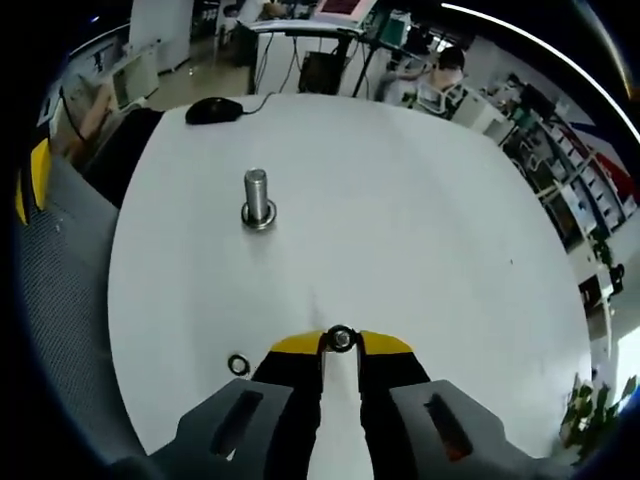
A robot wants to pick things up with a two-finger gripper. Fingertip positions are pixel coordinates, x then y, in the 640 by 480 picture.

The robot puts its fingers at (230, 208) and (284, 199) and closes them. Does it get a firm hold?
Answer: Yes

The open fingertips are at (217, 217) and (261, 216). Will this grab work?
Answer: No

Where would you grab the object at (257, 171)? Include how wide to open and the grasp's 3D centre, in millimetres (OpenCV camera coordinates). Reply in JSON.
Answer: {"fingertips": [[235, 202], [278, 196]], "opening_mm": 41, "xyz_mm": [-71, -36, 180]}

